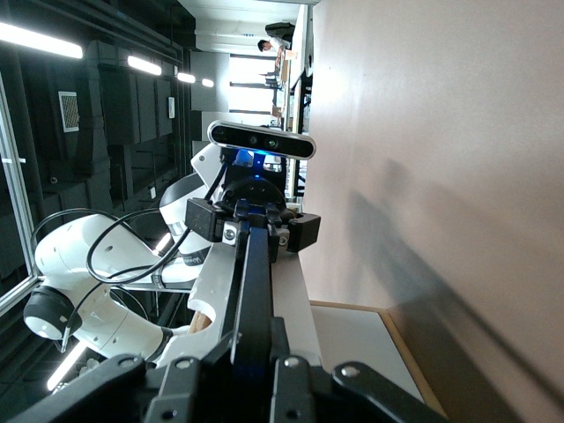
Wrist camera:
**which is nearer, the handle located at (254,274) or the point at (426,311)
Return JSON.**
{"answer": "handle located at (254,274)"}

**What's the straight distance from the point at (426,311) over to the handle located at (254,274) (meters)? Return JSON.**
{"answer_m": 0.204}

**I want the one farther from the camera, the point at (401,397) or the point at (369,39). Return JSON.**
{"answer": "point at (369,39)"}

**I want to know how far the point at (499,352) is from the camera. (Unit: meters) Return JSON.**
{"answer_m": 0.207}

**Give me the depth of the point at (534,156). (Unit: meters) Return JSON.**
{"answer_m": 0.184}

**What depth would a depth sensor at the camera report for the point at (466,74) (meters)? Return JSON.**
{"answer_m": 0.254}

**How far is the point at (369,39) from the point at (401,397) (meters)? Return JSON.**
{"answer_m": 0.541}

